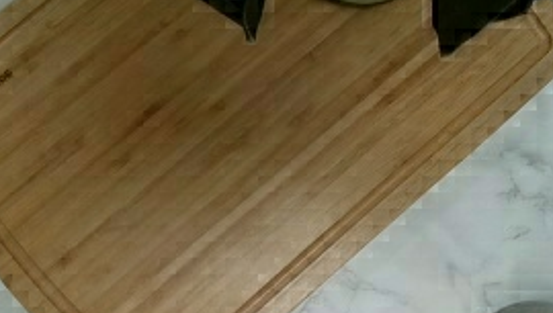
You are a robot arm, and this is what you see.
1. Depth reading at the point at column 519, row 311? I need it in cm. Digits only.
43.4
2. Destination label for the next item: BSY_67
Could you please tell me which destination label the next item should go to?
The next item should go to BSY_67.
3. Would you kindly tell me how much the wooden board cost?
I can't tell from the photo how much the wooden board cost.
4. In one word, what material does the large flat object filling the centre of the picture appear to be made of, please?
Wood
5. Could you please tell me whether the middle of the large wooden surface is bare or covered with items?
The middle of the wooden surface is bare.
